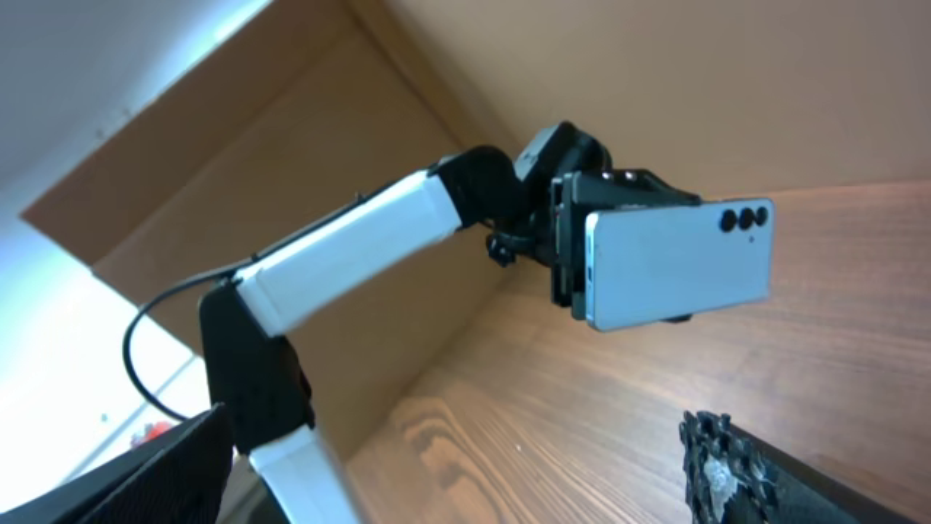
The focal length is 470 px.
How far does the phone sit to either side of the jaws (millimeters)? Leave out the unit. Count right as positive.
+131

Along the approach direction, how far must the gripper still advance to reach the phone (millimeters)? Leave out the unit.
192

